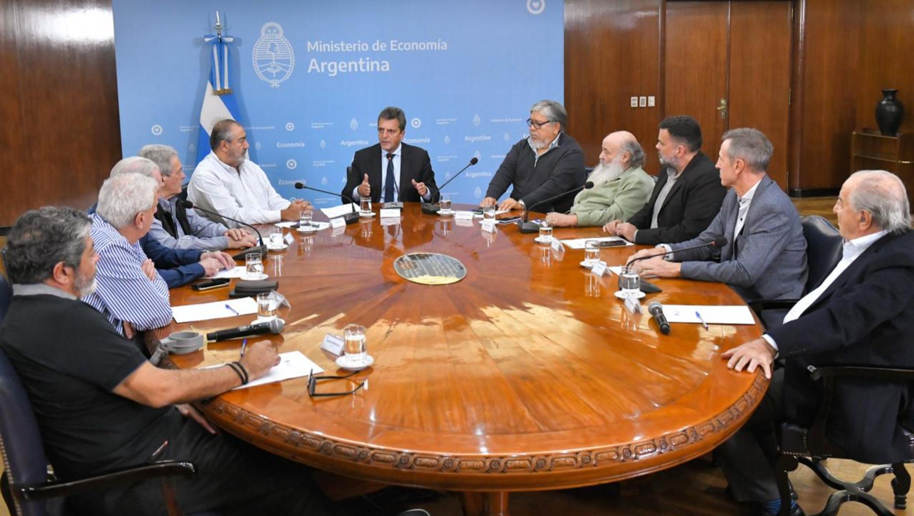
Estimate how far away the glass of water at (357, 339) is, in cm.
221.3
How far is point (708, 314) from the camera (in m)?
2.643
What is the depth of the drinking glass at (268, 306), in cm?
254.1
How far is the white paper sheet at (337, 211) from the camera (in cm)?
481.2
